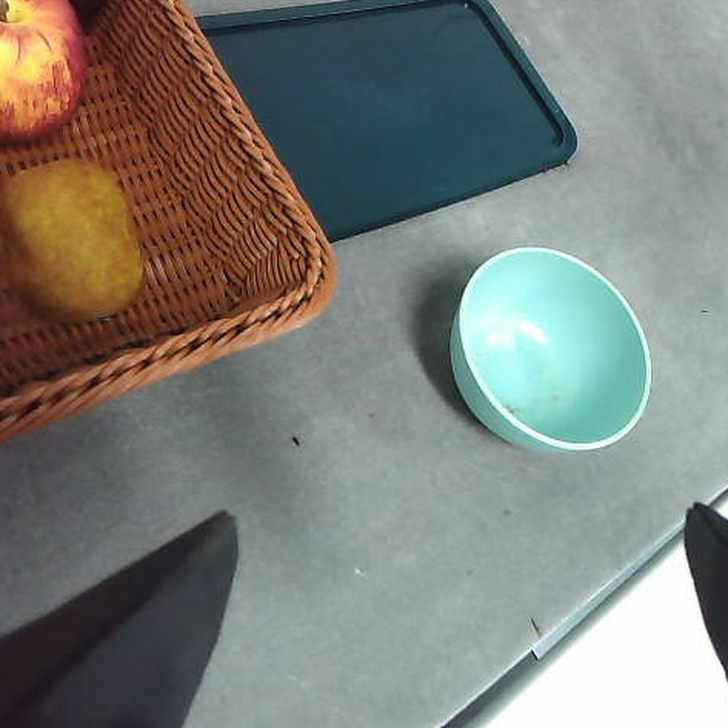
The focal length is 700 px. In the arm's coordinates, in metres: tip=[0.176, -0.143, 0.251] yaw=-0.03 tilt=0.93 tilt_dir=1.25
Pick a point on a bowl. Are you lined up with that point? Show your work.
Bowl: at (547, 343)
Going straight down, the gripper lands at: (278, 669)
Offset right in the picture ≈ 0.142 m
Offset up in the picture ≈ 0.193 m
Picture right, in the arm's axes = (cos(yaw), sin(yaw)) = (cos(-0.03), sin(-0.03)) = (1.000, -0.030)
Picture up, in the arm's axes = (-sin(yaw), cos(yaw)) = (0.030, 1.000)
Move = offset right · picture right + offset up · picture up = 0.142 · (1.000, -0.030) + 0.193 · (0.030, 1.000) = (0.148, 0.189) m
Goal = tip + move = (0.176, -0.143) + (0.148, 0.189) = (0.324, 0.046) m
Length of the move = √(0.148² + 0.189²) = 0.240 m
Lined up (within 0.02 m)? 0.240 ≥ 0.02, so no
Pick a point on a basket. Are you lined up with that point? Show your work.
Basket: at (239, 254)
Going straight down, the gripper lands at: (278, 669)
Offset right in the picture ≈ -0.050 m
Offset up in the picture ≈ 0.190 m
Picture right, in the arm's axes = (cos(yaw), sin(yaw)) = (cos(-0.03), sin(-0.03)) = (1.000, -0.030)
Picture up, in the arm's axes = (-sin(yaw), cos(yaw)) = (0.030, 1.000)
Move = offset right · picture right + offset up · picture up = -0.050 · (1.000, -0.030) + 0.190 · (0.030, 1.000) = (-0.044, 0.192) m
Goal = tip + move = (0.176, -0.143) + (-0.044, 0.192) = (0.132, 0.049) m
Length of the move = √((-0.044)² + 0.192²) = 0.197 m
Lined up (within 0.02 m)? 0.197 ≥ 0.02, so no
